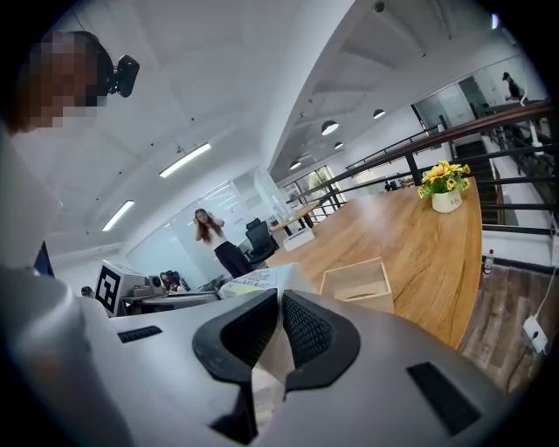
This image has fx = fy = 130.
[INFO] the box at (358, 283) vs pixel (383, 133) nearer camera: the box at (358, 283)
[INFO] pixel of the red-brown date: not in this picture
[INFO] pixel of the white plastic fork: no white plastic fork in this image
